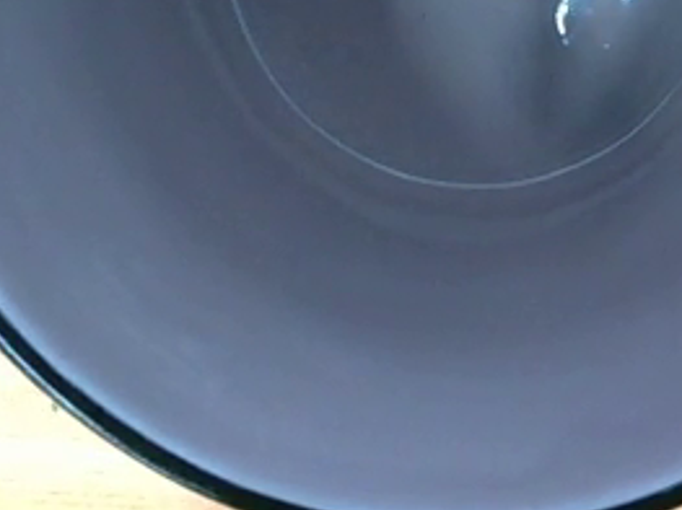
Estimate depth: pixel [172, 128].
11.1 centimeters.
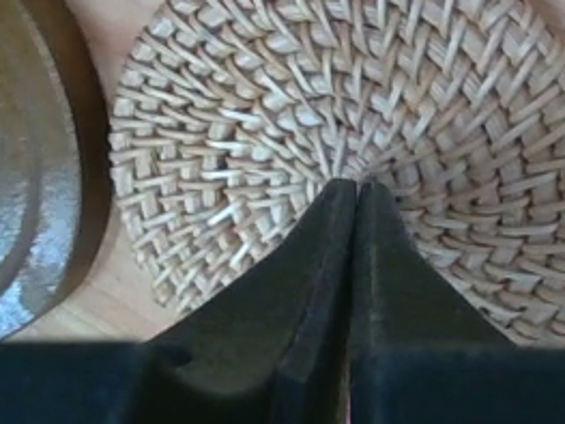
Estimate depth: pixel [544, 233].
14.0 centimeters.
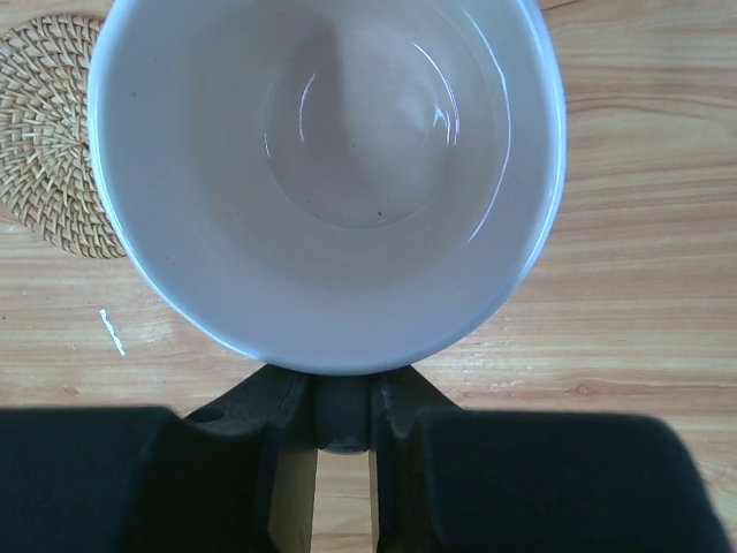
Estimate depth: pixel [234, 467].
4.7 centimeters.
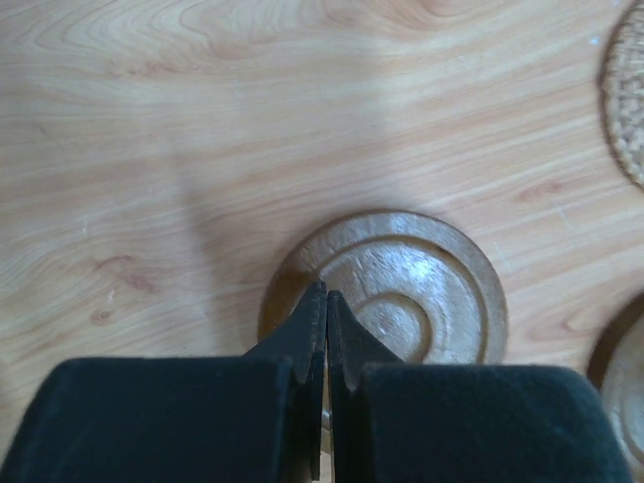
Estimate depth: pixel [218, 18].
14.7 centimeters.
